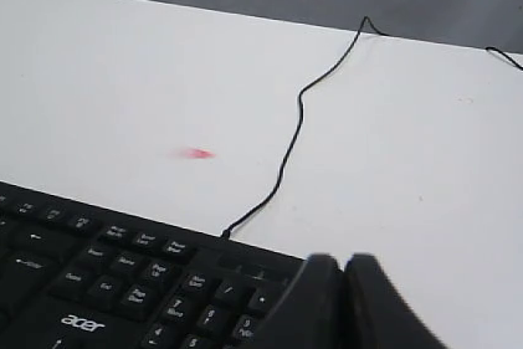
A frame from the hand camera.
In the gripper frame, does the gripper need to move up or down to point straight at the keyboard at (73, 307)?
Down.
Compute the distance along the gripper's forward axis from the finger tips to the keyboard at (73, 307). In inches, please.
6.2 in.
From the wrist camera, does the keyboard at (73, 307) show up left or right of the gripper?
Left.
